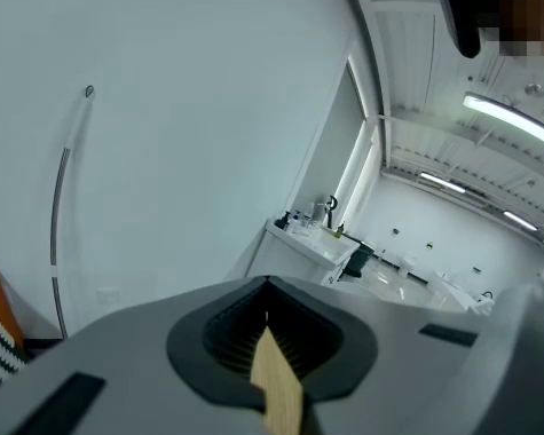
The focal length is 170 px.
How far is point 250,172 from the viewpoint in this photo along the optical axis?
2.804 ft

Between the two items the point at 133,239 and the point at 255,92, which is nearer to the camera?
the point at 133,239

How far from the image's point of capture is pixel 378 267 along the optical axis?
3.824 meters

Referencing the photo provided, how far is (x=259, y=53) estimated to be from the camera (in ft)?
1.820

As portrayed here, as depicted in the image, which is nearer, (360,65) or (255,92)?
(255,92)

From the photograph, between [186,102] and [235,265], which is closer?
[186,102]

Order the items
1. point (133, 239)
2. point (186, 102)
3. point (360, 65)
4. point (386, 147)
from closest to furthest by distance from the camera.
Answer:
point (186, 102) → point (133, 239) → point (360, 65) → point (386, 147)

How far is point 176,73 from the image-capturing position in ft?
1.311

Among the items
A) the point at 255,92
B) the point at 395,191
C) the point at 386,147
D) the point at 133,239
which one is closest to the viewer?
the point at 133,239

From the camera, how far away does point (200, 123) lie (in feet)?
1.810

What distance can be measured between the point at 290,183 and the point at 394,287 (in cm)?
345.3

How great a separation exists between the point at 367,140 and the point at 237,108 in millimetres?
2585

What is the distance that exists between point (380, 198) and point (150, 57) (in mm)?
5469

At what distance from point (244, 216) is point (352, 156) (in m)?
2.275

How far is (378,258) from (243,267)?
4.753m

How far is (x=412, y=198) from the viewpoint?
403.4 centimetres

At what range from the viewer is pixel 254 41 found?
0.510 metres

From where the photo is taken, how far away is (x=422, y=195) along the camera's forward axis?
3.890 metres

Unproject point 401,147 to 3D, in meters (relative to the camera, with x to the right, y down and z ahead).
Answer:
(2.940, -1.503, 3.155)

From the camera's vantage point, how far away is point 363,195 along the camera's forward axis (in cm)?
372.1

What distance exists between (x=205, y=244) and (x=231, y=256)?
0.245 m

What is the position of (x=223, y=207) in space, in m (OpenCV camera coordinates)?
(-0.237, -0.046, 0.831)

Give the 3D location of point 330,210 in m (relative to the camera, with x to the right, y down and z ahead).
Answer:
(0.726, -0.084, 2.085)
